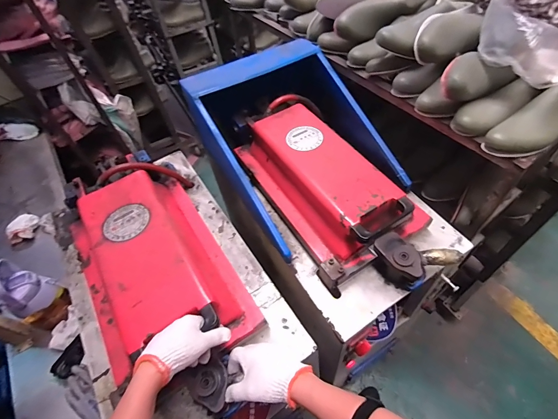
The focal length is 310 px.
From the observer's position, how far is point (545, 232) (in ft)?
5.565

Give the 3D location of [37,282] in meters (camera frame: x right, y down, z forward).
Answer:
(-0.592, 0.179, 0.821)

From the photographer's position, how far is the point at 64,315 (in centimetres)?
89.6

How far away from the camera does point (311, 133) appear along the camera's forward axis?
2.658 feet

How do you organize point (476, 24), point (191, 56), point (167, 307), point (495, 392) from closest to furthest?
point (167, 307) → point (476, 24) → point (495, 392) → point (191, 56)

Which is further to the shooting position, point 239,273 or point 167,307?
point 239,273

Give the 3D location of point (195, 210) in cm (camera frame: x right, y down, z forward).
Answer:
(-22.4, 0.2, 86.9)

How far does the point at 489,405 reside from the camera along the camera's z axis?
1303 mm

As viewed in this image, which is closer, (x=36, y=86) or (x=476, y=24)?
(x=476, y=24)

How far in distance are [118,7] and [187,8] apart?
312mm

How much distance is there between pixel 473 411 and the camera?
1308 millimetres

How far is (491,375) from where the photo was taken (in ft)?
4.373

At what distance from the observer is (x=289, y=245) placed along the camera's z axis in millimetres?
780

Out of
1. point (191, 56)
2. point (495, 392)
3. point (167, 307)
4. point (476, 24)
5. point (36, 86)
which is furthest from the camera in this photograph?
point (191, 56)

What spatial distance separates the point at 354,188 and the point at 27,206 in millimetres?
1190

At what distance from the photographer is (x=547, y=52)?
22.59 inches

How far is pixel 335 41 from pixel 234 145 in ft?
1.353

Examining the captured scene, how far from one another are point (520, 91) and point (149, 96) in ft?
5.934

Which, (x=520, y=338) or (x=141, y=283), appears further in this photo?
(x=520, y=338)

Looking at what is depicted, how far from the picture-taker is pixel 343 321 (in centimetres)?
65.6

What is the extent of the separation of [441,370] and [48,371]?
145.2cm

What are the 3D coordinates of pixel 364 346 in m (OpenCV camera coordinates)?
(0.191, 0.306, 0.687)

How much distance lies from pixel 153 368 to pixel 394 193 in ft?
1.789
